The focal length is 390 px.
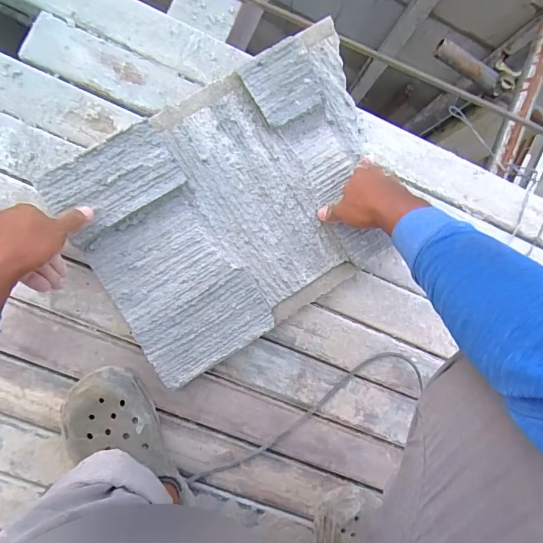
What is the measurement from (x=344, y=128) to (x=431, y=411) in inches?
16.46

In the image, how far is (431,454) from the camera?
0.36 meters

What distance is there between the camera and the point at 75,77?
58.0 cm

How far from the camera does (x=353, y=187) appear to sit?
49.4cm

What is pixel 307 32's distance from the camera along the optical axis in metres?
0.59

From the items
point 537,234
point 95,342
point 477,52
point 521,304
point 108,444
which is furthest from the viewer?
point 477,52

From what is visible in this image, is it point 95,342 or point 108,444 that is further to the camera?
point 95,342

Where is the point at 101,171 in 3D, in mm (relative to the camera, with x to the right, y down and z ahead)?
(-230, -135, 532)

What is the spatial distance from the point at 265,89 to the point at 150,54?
0.632 feet

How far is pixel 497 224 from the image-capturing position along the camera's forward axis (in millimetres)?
669

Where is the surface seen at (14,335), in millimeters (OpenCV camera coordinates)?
(-378, 93, 577)

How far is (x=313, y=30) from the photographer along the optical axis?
595 millimetres

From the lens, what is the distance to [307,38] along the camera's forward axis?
594 mm

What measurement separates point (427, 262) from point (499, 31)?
1722 mm

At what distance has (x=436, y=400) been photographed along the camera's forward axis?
37.8 cm

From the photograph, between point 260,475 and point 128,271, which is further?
point 260,475

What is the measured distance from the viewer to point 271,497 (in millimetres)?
624

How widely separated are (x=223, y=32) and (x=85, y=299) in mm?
494

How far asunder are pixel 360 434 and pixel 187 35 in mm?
685

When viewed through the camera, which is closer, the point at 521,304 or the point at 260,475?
the point at 521,304

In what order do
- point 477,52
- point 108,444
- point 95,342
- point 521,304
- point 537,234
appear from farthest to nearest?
point 477,52 > point 537,234 > point 95,342 > point 108,444 > point 521,304

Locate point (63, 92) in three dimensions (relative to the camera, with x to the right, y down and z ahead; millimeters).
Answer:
(-308, -264, 579)

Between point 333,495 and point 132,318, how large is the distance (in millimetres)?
408
